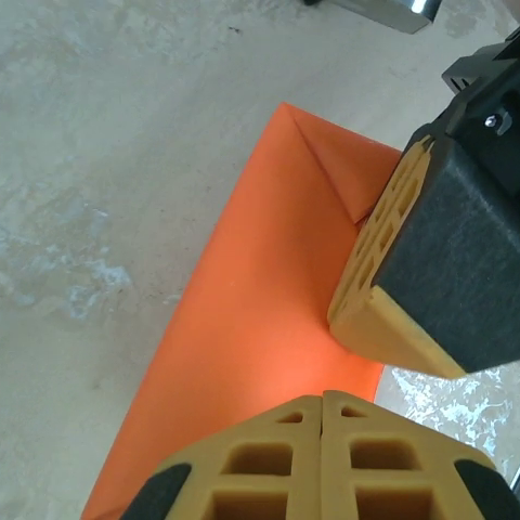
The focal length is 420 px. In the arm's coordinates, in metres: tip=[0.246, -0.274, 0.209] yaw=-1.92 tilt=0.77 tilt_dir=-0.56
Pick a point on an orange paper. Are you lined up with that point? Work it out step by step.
Orange paper: at (248, 346)
Spot straight below the gripper: (260, 394)
Error right in the image: about -0.015 m
Error up in the image: about 0.017 m
Image right, in the arm's axes = (cos(yaw), sin(yaw)) = (cos(-1.92), sin(-1.92)) = (-0.342, -0.940)
Image up, in the arm's axes = (-sin(yaw), cos(yaw)) = (0.940, -0.342)
Move = error right * image right + error up * image up = -0.015 * (-0.342, -0.940) + 0.017 * (0.940, -0.342) = (0.021, 0.008) m
Goal = tip + move = (0.246, -0.274) + (0.021, 0.008) = (0.267, -0.266) m
Distance to move = sqrt(0.021^2 + 0.008^2) = 0.022 m
Lined up (within 0.02 m)? 0.022 >= 0.02, so no
